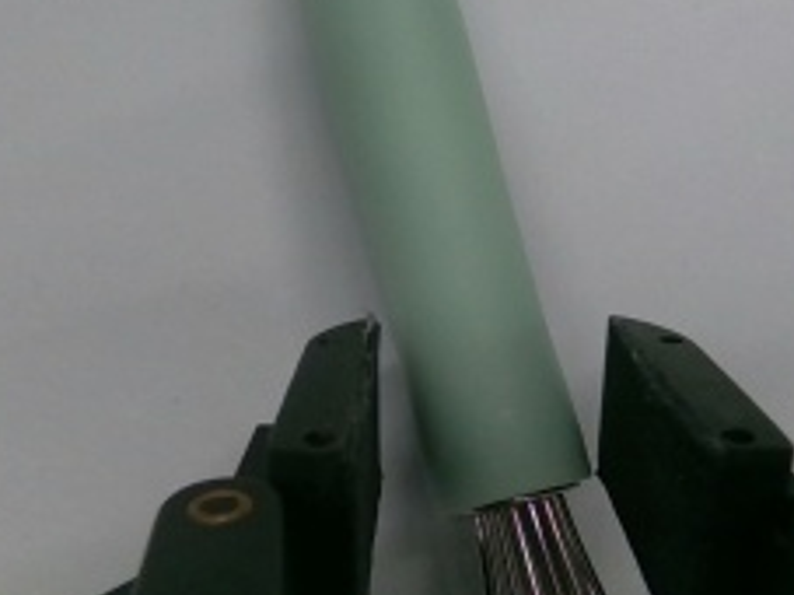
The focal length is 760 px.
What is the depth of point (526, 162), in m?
0.134
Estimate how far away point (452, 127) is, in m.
0.109
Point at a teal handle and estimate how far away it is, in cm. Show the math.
Pixel: (400, 82)
Opposite edges: (362, 222), (500, 182)
Apparent span = sqrt((500 - 362)^2 + (222 - 182)^2) = 144 px
Physical span ≈ 2.1 cm
Distance from the camera = focal length * physical span / apparent span = 760 * 2.1 / 144 = 11.1 cm
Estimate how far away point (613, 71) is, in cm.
13.8
